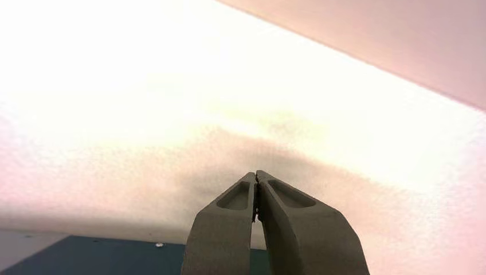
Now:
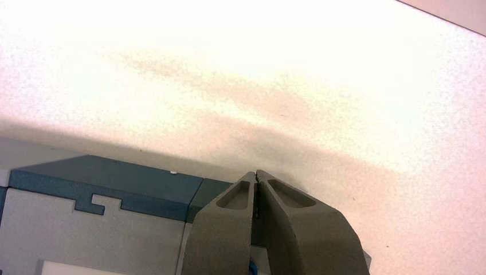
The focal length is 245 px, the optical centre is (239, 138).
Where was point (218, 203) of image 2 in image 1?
on the gripper
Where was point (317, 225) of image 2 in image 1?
on the gripper
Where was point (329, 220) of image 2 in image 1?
on the gripper
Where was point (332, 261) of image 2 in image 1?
on the gripper
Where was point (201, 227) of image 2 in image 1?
on the gripper
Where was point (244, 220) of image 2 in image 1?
on the gripper
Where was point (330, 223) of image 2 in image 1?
on the gripper
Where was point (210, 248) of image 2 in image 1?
on the gripper
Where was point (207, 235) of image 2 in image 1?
on the gripper
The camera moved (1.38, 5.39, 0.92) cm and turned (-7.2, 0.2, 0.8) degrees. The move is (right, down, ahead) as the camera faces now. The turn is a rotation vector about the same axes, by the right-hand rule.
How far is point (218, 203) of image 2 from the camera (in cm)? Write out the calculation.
In image 1: it moves with the camera, so can't triangulate
Depth ~ 9.2 cm
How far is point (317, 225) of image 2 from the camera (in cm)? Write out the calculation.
In image 1: it moves with the camera, so can't triangulate
Depth ~ 7.6 cm
